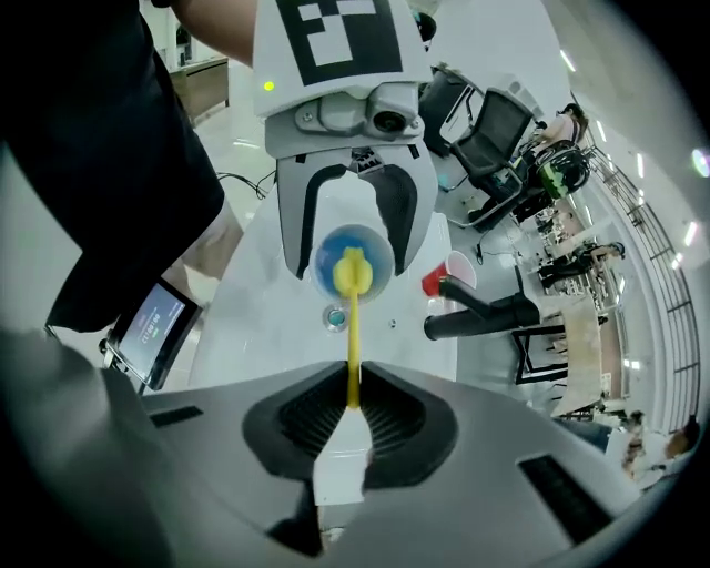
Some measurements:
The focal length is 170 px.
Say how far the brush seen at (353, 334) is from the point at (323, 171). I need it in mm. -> The distance is about 120 millimeters.
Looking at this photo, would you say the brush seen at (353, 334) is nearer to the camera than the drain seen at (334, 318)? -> Yes.
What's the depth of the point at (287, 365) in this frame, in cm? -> The depth is 20.2 centimeters.
